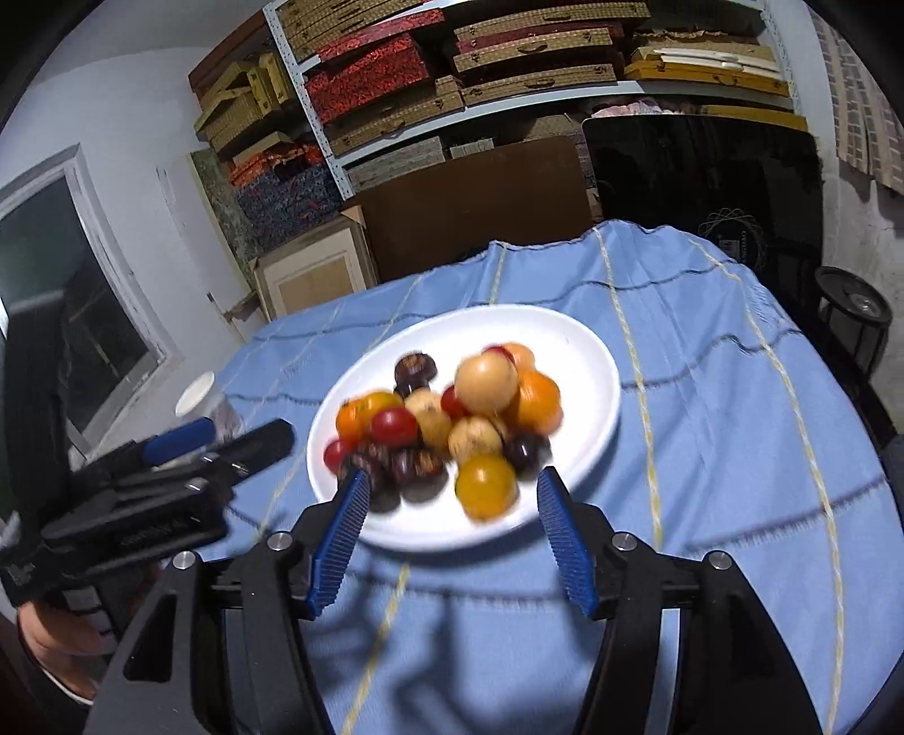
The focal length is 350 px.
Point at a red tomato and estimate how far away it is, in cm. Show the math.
Position in the image: (394, 427)
Edges: (369, 427), (418, 427)
Apparent span = 418 − 369 = 49 px
Actual span ≈ 3.2 cm
Distance from the camera = focal length × actual span ÷ apparent span = 350 × 3.2 ÷ 49 = 22.9 cm
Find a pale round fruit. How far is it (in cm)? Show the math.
Position in the image: (487, 376)
Edges: (454, 382), (517, 382)
Apparent span = 517 − 454 = 63 px
Actual span ≈ 4.1 cm
Distance from the camera = focal length × actual span ÷ apparent span = 350 × 4.1 ÷ 63 = 22.8 cm
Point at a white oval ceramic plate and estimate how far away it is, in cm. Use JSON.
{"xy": [572, 355], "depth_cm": 29.0}
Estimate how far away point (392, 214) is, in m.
1.20
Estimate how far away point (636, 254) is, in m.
0.41
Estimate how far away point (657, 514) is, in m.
0.17
